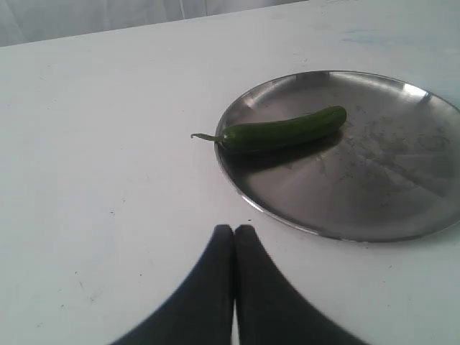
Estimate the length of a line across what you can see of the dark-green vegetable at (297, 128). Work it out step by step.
Real size: about 13.9 cm
Edge pixels: (217, 144), (345, 120)
Apparent size = sqrt((345 - 217)^2 + (144 - 120)^2) = 130 px
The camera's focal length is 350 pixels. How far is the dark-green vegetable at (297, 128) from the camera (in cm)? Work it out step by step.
Depth = focal length * real size / apparent size = 350 * 13.9 / 130 = 37.4 cm
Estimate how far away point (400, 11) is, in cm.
67.6
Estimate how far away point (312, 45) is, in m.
0.575
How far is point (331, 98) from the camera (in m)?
0.438
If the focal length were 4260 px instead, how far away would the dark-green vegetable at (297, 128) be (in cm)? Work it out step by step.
Depth = focal length * real size / apparent size = 4260 * 13.9 / 130 = 455.5 cm
